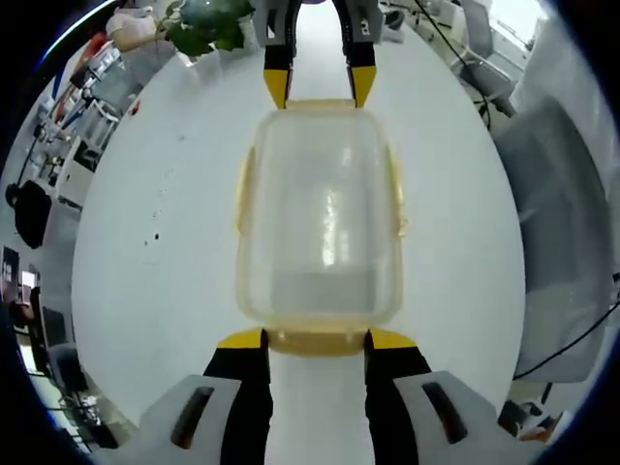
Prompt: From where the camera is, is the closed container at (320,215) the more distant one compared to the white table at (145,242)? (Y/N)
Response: N.

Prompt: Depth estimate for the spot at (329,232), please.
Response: 20.3cm.

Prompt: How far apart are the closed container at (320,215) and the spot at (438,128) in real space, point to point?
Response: 25.1cm.

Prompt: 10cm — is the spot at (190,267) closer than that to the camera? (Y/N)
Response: N.

